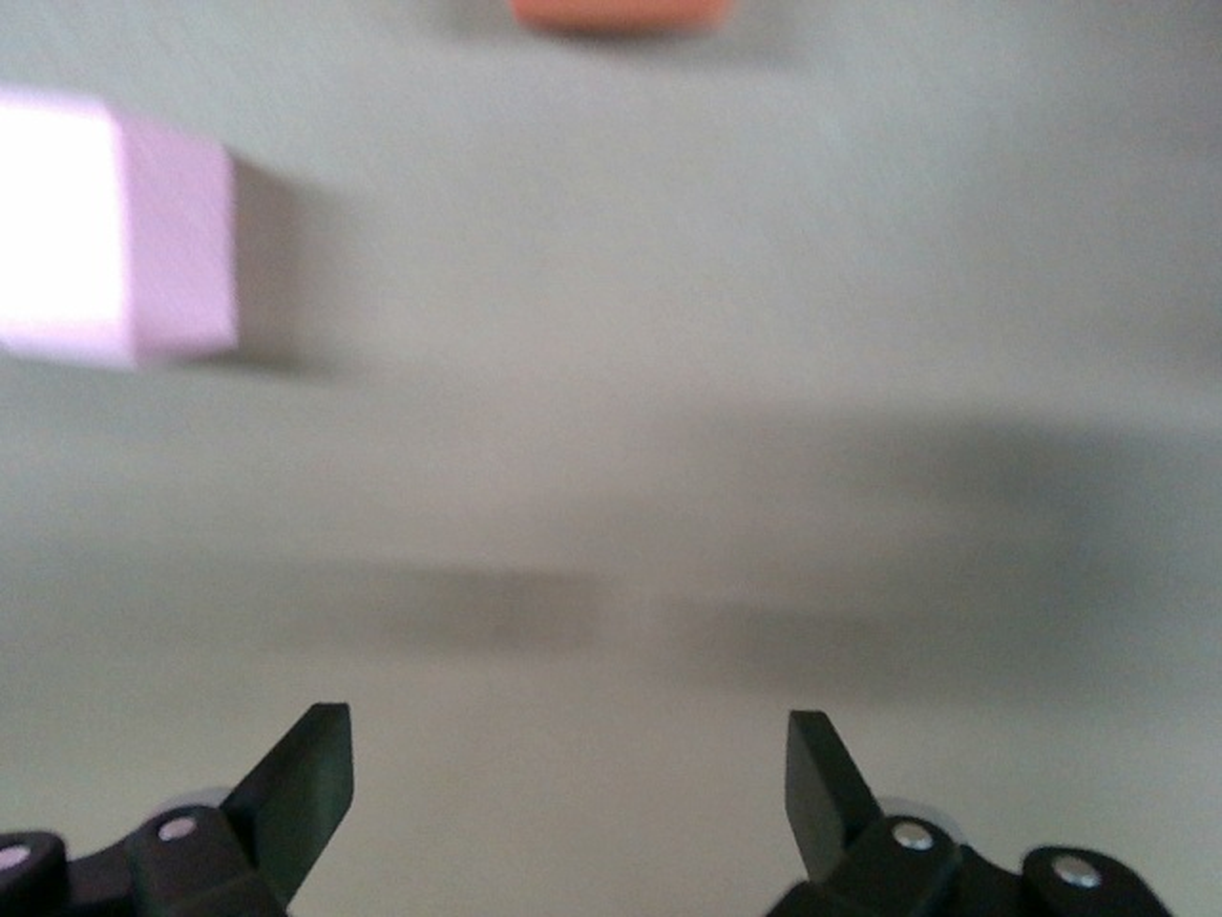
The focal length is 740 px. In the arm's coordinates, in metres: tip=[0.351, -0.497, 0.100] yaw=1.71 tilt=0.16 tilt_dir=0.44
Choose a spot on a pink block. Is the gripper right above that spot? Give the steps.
Pink block: at (117, 201)
Where the gripper would land: (574, 570)
Gap right in the picture: about -0.105 m
Gap up in the picture: about 0.122 m
Picture right, in the arm's axes = (cos(yaw), sin(yaw)) = (cos(1.71), sin(1.71)) = (-0.139, 0.990)
Picture up, in the arm's axes = (-sin(yaw), cos(yaw)) = (-0.990, -0.139)
Move = gap right * picture right + gap up * picture up = -0.105 * (-0.139, 0.990) + 0.122 * (-0.990, -0.139) = (-0.106, -0.121) m
New position = tip + move = (0.351, -0.497) + (-0.106, -0.121) = (0.245, -0.618) m
Distance to move = sqrt((-0.106)^2 + (-0.121)^2) = 0.161 m
Lined up (within 0.02 m)? 0.161 >= 0.02, so no
